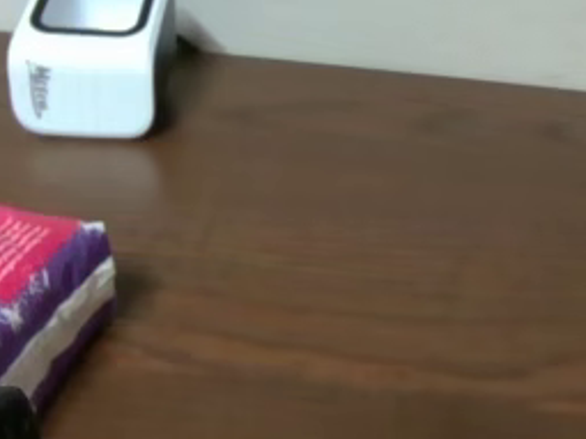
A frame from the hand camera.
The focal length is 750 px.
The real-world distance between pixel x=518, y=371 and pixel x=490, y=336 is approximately 2.4cm.
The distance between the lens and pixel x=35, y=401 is 30.2cm.
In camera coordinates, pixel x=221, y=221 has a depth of 42.5cm.
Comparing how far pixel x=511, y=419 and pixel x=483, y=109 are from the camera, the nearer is pixel x=511, y=419.
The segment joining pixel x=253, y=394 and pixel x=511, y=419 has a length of 10.8cm.
